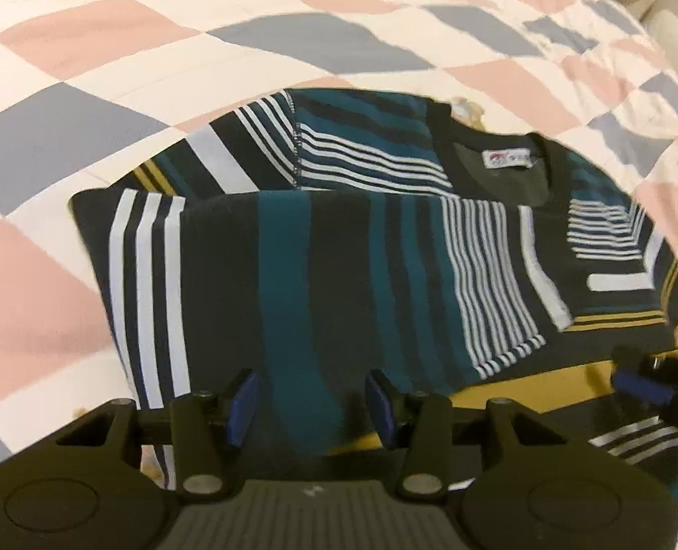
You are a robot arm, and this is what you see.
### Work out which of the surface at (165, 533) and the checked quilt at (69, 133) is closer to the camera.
The surface at (165, 533)

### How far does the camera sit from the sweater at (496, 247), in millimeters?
Roughly 260mm

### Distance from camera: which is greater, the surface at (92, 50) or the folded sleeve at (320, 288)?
The surface at (92, 50)

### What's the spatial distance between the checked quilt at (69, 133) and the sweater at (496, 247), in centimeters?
Roughly 33.5cm

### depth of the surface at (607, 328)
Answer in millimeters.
Roughly 261mm

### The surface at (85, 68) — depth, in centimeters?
Roughly 23.2cm

